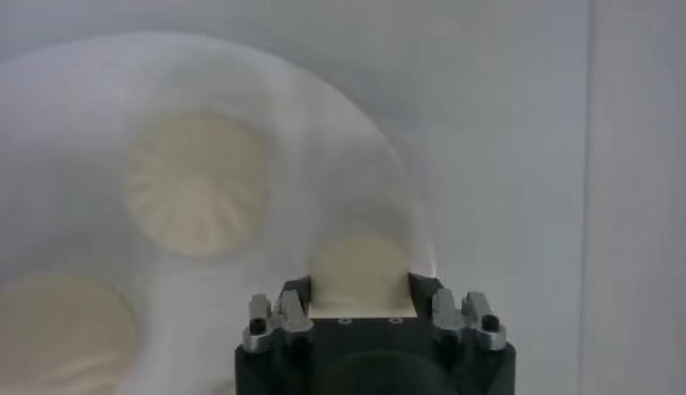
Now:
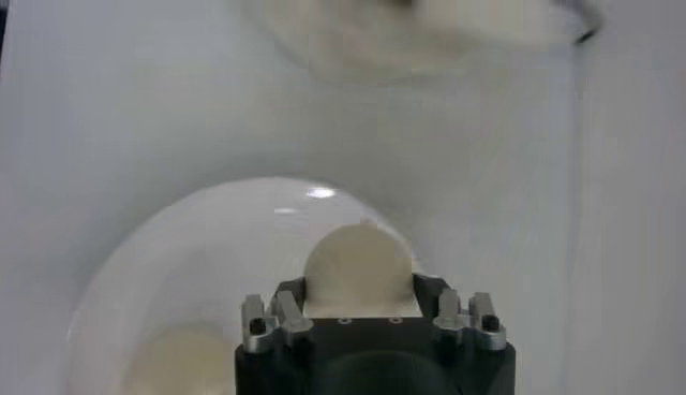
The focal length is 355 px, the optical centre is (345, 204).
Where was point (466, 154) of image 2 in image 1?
[464, 40]
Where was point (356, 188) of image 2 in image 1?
[319, 73]
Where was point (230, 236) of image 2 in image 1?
[126, 128]
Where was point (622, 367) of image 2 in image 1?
[636, 309]
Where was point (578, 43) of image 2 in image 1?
out of view
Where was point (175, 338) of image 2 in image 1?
[40, 285]
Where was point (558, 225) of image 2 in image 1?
[572, 141]
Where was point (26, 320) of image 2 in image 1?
out of view
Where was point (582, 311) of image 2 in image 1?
[597, 245]
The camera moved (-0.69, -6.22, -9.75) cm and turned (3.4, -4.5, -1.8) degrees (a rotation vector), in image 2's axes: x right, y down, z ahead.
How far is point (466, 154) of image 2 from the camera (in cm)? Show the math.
In image 1: (464, 40)
Lens distortion: small
Corrected for the turn = (464, 40) rotated by (-3.4, 4.5, 1.8) degrees = (497, 65)
Shift in y = 65 − 154 = -89 px
Pixels from centre = 65 − 204 = -139 px
Depth = (focal length × move down − pixels from centre × move ahead) ÷ shift = (355 × (-6.22) − (-139) × (-9.75)) ÷ (-89) = (-2208.1 − 1355.25) ÷ (-89) = -3563.35 ÷ (-89) = 40.0 cm
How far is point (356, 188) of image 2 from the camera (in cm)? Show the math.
In image 1: (319, 73)
Lens distortion: small
Corrected for the turn = (319, 73) rotated by (-3.4, 4.5, 1.8) degrees = (351, 96)
Shift in y = 96 − 188 = -92 px
Pixels from centre = 96 − 204 = -108 px
Depth = (focal length × move down − pixels from centre × move ahead) ÷ shift = (355 × (-6.22) − (-108) × (-9.75)) ÷ (-92) = (-2208.1 − 1053) ÷ (-92) = -3261.1 ÷ (-92) = 35.4 cm
